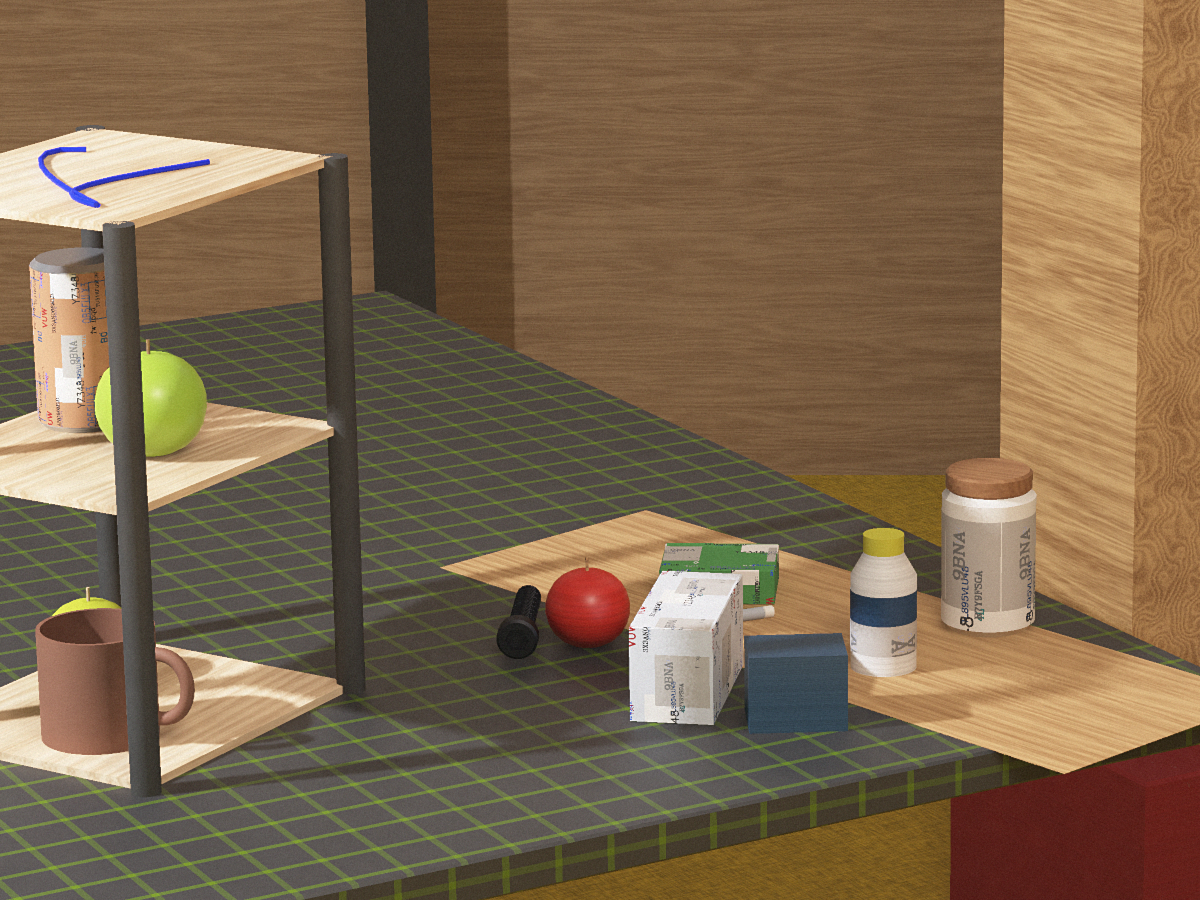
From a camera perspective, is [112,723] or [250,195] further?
[250,195]

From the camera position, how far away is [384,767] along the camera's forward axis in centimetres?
292.0

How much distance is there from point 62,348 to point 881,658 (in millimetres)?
633

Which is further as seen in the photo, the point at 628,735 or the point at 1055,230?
the point at 1055,230

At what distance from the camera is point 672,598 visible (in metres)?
3.041

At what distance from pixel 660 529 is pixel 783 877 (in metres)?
1.502

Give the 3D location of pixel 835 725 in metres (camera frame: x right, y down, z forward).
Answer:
(0.166, 0.194, 2.973)

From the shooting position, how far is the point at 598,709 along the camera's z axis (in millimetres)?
3028

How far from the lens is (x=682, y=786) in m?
2.874

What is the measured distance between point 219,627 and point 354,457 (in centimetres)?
26.4

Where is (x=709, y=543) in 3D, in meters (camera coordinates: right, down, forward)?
(0.086, 0.073, 3.315)

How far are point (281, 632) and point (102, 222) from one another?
1.719ft

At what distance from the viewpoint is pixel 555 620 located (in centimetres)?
314.2

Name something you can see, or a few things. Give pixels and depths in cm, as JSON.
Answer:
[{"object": "bottle", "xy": [883, 607], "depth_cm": 307.0}, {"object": "block", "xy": [796, 683], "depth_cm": 296.4}]

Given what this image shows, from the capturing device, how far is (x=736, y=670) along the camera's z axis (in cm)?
308.3

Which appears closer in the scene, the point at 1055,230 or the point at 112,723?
the point at 112,723

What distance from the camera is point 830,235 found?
636.4 cm

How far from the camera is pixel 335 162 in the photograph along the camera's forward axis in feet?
9.714
